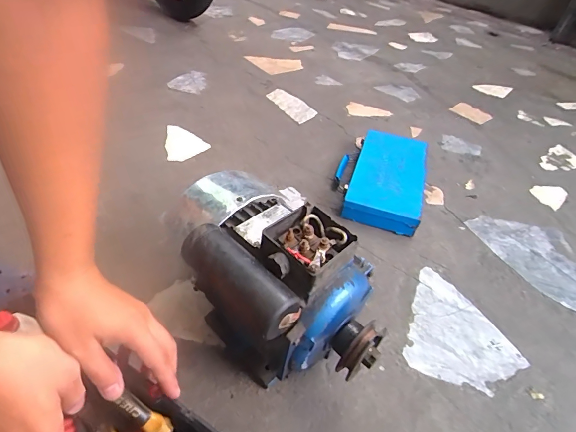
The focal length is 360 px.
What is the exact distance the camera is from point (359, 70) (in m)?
1.36

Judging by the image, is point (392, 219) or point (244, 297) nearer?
point (244, 297)

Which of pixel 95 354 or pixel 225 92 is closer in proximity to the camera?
pixel 95 354

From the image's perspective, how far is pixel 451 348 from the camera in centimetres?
55.8

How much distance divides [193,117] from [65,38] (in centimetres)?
77.5

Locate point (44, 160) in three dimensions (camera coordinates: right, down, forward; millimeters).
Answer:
(-193, -44, 290)

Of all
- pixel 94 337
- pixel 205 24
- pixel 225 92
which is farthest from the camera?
pixel 205 24

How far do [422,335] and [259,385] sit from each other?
0.26m

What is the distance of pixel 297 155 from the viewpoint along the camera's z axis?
90.0 centimetres

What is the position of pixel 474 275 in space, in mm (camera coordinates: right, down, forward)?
(337, 109, 659)

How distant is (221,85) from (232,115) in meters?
0.18

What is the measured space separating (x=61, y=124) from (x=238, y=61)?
118.8 centimetres

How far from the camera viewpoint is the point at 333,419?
46.5 cm

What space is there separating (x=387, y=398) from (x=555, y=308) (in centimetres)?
36.4

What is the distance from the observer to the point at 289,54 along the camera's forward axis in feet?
4.73

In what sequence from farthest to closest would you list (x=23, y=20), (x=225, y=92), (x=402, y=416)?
(x=225, y=92)
(x=402, y=416)
(x=23, y=20)

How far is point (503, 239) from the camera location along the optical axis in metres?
0.73

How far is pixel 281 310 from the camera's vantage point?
355 millimetres

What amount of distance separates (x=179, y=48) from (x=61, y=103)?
123.9 cm

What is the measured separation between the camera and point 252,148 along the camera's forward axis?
36.56 inches

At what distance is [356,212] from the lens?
71.9cm

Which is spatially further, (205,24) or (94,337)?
(205,24)

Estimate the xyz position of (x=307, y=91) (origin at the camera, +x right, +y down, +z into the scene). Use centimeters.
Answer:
(6.3, -41.2, 120.3)
